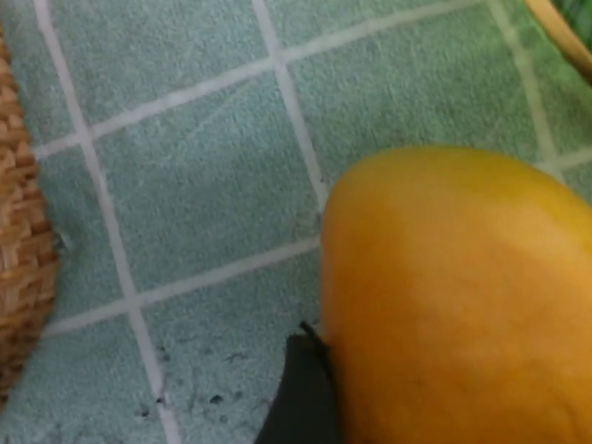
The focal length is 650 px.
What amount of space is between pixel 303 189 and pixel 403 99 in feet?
0.096

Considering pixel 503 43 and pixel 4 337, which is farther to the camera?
pixel 503 43

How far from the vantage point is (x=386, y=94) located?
14.6 cm

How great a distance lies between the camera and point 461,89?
5.74 inches

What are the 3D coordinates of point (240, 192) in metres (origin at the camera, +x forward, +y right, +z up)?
(0.146, -0.013, 0.007)

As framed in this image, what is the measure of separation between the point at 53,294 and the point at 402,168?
0.271 feet

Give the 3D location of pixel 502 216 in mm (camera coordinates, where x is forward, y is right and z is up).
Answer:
(104, 32, 1)

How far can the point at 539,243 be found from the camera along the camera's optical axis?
0.100m

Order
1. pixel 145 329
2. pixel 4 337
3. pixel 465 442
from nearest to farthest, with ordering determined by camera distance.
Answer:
pixel 465 442
pixel 4 337
pixel 145 329

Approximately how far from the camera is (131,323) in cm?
14.6

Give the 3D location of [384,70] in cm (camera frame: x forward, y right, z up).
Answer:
(14.6, 1.9, 3.3)

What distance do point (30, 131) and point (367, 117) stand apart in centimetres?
7.7

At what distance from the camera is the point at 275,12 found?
0.147 metres

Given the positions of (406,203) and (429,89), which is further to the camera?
(429,89)

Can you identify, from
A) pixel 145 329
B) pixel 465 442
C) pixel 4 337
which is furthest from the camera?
pixel 145 329

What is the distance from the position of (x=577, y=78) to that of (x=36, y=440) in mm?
143

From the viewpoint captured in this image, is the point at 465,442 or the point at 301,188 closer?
the point at 465,442

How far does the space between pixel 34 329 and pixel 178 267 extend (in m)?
0.034

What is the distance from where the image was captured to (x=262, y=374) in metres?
0.145

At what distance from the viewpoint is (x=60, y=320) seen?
14.6cm

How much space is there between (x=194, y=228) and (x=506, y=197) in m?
0.069

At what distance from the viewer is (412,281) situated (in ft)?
0.340

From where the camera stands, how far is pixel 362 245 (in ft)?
0.369
